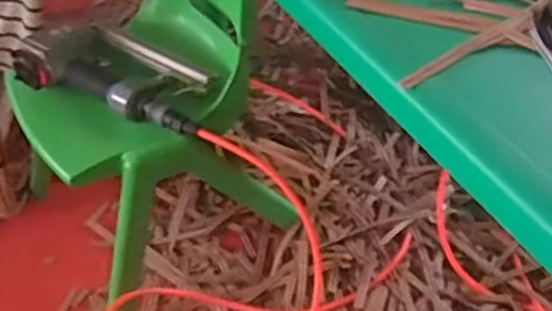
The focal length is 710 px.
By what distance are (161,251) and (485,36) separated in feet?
2.097

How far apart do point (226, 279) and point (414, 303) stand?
11.06 inches

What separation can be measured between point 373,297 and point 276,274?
0.148 metres

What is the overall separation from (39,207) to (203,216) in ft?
0.903

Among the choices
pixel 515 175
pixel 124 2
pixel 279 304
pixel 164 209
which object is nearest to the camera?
pixel 515 175

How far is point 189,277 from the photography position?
107.1 centimetres

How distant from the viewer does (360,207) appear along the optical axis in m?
1.113

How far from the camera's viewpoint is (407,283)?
1012 millimetres

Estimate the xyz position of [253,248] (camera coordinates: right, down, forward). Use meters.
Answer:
(-0.035, 0.146, 1.110)

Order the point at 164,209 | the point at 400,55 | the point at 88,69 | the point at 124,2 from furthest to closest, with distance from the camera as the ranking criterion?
the point at 124,2 > the point at 164,209 > the point at 88,69 > the point at 400,55

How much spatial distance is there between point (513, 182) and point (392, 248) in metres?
0.538

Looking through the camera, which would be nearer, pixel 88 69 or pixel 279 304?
pixel 88 69

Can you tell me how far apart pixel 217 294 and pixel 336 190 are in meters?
0.248

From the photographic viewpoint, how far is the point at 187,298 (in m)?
1.044

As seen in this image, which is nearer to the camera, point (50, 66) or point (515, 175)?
point (515, 175)

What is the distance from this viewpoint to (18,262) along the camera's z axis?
111.5 cm

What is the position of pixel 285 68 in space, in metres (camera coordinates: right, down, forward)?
(0.020, -0.184, 1.495)

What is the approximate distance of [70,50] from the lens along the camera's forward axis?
95.7cm

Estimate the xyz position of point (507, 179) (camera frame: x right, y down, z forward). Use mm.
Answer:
(180, 19, 546)

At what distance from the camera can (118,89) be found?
895mm

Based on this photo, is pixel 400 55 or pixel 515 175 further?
pixel 400 55

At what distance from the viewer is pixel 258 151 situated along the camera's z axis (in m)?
1.194

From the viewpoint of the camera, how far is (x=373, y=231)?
1.075 m
